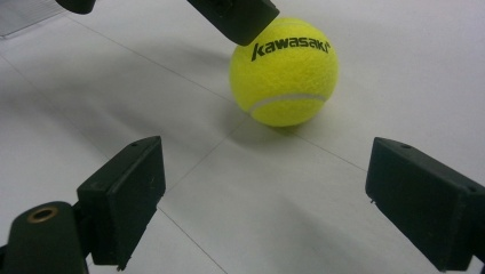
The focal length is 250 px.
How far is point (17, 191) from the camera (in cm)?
16.2
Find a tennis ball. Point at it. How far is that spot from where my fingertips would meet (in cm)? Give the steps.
Where the fingertips would meet: pixel (261, 155), depth ≈ 11.2 cm
Tennis ball: pixel (284, 73), depth ≈ 12.7 cm
Forward = object depth - fingertip depth = 12.7 - 11.2 = 1.5 cm
Right of the fingertips ≈ 1.3 cm
Down from the fingertips ≈ -4.1 cm
Distance = √(forward² + right² + down²) = √(1.5² + 1.3² + (-4.1)²) = 4.6 cm
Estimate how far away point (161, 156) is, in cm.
9.4
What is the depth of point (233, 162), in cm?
16.0
